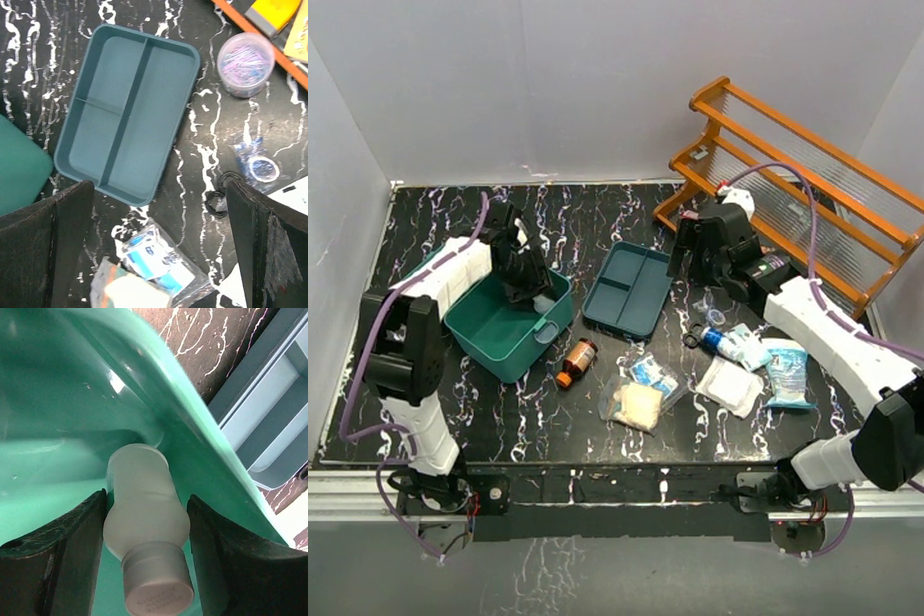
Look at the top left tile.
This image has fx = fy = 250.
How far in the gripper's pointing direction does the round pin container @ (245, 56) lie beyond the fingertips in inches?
6.6
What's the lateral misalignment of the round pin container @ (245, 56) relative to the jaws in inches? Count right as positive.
3.4
